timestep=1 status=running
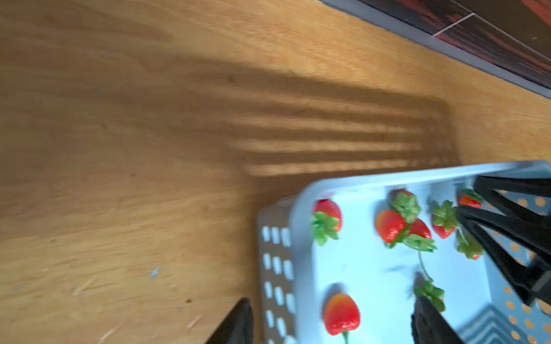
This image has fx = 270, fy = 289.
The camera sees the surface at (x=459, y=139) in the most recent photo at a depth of 315mm.
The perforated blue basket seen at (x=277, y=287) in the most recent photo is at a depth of 166mm.
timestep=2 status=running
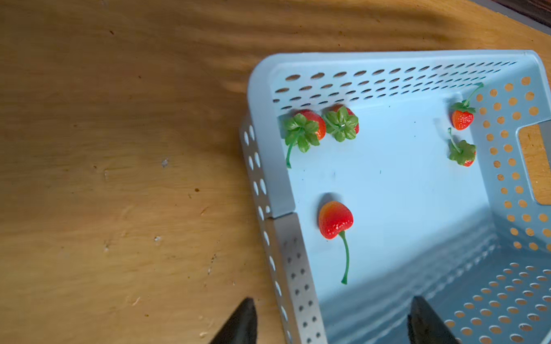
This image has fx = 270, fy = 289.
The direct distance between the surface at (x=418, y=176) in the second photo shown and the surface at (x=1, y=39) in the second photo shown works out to 308mm.
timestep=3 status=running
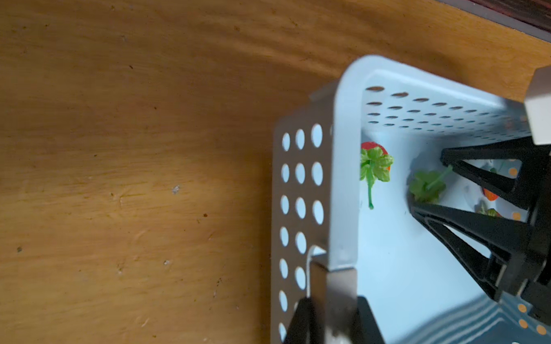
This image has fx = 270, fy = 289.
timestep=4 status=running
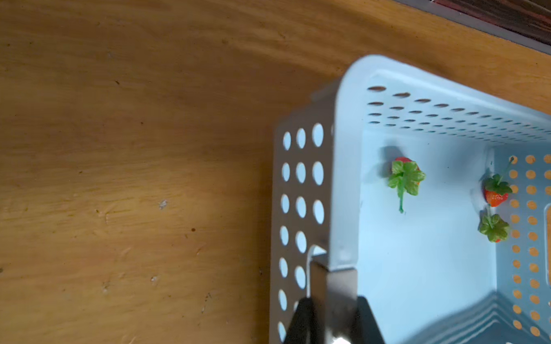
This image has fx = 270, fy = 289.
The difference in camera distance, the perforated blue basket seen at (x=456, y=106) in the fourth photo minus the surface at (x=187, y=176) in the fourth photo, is -57mm.
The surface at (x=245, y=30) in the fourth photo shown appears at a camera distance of 230mm.
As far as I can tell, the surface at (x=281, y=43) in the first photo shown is 223mm from the camera.
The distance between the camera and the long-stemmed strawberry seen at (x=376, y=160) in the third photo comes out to 195mm.
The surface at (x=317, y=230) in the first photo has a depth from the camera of 197mm.
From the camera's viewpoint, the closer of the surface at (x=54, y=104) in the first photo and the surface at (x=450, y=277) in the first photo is the surface at (x=54, y=104) in the first photo.
